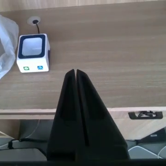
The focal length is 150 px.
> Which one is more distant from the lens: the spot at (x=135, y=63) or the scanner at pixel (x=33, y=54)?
spot at (x=135, y=63)
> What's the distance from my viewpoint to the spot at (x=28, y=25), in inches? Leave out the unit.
23.2
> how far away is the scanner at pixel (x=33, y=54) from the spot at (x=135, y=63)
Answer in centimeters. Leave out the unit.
32.3
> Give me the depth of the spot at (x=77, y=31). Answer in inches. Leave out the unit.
22.7
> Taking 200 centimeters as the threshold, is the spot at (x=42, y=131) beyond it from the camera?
no
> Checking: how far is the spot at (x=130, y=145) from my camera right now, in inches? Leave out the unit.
43.3
